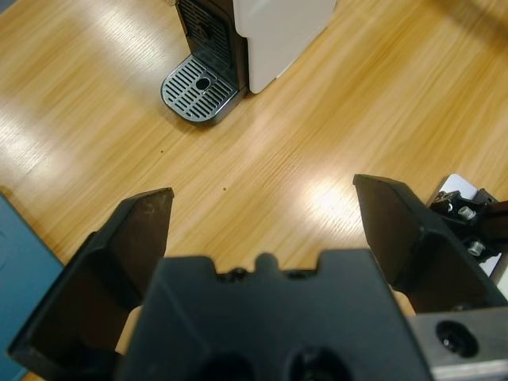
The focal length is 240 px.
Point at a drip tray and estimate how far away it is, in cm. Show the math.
Position in the image: (196, 93)
Edges: (171, 73), (224, 115)
Apparent span = sqrt((224 - 171)^2 + (115 - 73)^2) = 68 px
True span: about 8.9 cm
Distance from the camera = focal length * true span / apparent span = 240 * 8.9 / 68 = 31.4 cm
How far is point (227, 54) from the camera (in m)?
0.259
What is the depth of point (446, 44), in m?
0.364
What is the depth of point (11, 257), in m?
0.282
